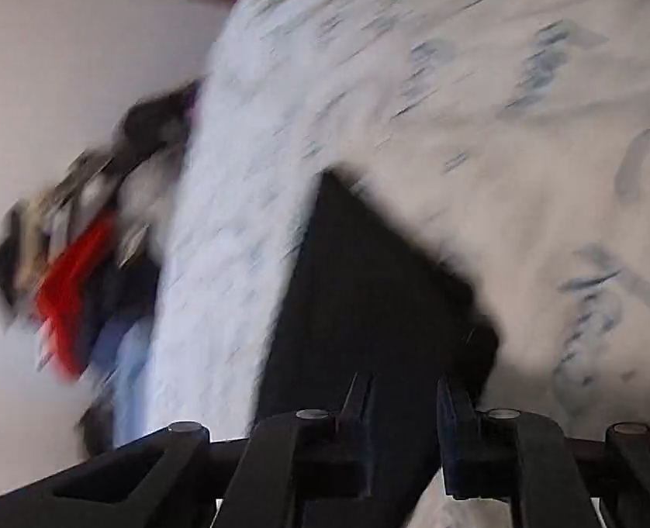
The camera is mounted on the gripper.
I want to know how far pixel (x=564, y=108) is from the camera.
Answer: about 5.1 in
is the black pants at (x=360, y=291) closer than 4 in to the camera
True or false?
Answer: false
